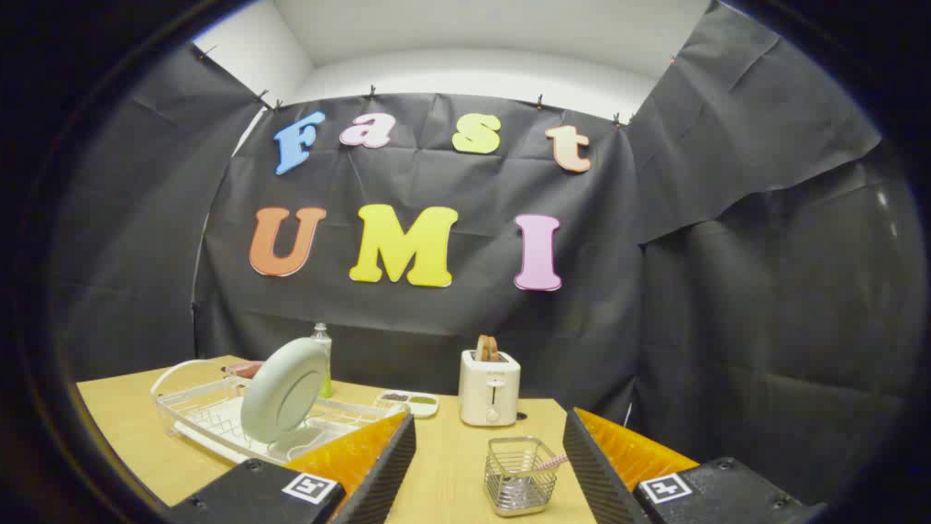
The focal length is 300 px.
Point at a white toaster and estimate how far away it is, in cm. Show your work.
Position in the image: (488, 384)
Opposite edges: (458, 386), (518, 390)
Span in pixels = √((518 - 458)² + (390 - 386)²) = 60 px
Actual span ≈ 12.6 cm
Depth = focal length × actual span / span in pixels = 300 × 12.6 / 60 = 63.0 cm
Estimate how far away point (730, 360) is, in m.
0.540
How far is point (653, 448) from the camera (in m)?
0.092
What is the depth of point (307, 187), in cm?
85.7
